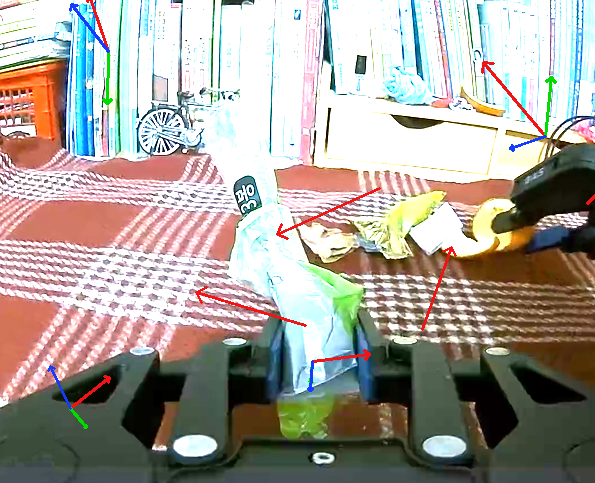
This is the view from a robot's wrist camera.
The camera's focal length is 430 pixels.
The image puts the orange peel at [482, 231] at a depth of 33.1 centimeters.
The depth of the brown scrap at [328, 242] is 32.5 centimeters.
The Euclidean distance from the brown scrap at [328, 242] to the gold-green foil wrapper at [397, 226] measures 6.3 centimeters.
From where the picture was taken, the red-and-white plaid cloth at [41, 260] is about 28.4 centimeters away.
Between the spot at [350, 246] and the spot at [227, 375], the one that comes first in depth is the spot at [227, 375].
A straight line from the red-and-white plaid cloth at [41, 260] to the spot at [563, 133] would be 62.4 centimeters long.
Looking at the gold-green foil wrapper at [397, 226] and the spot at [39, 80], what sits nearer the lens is the gold-green foil wrapper at [397, 226].
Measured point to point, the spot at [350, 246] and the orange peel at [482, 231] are 11.3 centimeters apart.
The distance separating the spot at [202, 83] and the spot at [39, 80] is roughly 22.8 centimeters.
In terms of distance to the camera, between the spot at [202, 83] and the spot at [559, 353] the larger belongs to the spot at [202, 83].
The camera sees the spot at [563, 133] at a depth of 49.2 centimeters.
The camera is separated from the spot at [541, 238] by 31.7 centimeters.
